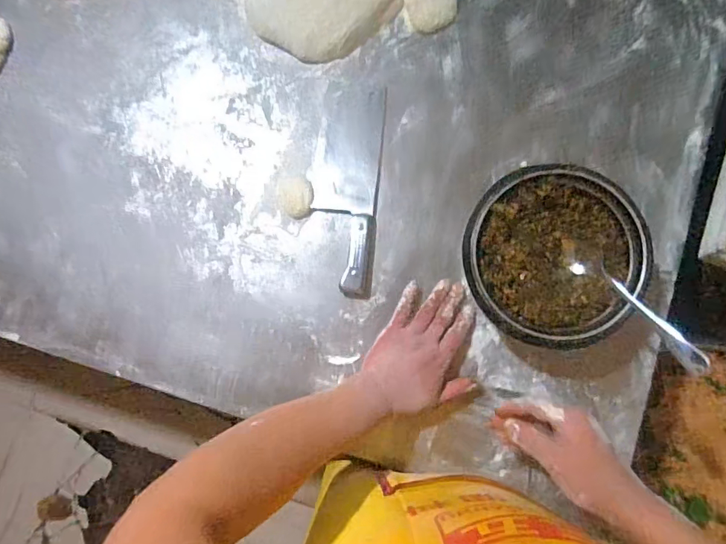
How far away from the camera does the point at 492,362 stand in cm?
56.4

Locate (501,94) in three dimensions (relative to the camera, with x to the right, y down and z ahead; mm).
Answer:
(184, -236, 610)

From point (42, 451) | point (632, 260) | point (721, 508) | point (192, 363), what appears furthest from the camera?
point (42, 451)

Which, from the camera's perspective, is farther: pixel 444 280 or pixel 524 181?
pixel 444 280

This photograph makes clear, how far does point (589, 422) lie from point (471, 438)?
169 mm

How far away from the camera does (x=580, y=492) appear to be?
39.6cm

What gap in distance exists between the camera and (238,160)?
0.607 metres

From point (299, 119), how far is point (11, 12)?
423 mm

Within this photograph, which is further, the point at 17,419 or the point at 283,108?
the point at 17,419

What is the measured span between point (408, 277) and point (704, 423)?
2.054ft

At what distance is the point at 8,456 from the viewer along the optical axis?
146.3 cm

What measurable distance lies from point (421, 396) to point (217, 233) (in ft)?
1.062

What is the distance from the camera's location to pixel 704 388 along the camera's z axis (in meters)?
0.793

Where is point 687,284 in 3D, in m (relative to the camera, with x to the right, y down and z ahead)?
(0.565, 0.021, 0.795)

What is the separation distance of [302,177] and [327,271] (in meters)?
0.125

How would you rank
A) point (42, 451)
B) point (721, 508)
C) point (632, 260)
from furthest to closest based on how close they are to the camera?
point (42, 451), point (721, 508), point (632, 260)

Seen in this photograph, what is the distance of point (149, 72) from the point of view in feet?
2.047

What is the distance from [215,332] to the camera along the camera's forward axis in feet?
1.922

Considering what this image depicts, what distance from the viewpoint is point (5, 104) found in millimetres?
625

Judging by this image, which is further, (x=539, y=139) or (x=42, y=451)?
(x=42, y=451)

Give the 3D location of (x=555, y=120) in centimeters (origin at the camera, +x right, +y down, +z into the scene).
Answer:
(25.2, -19.8, 60.0)

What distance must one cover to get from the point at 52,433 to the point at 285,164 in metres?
1.420

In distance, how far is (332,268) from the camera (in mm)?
580
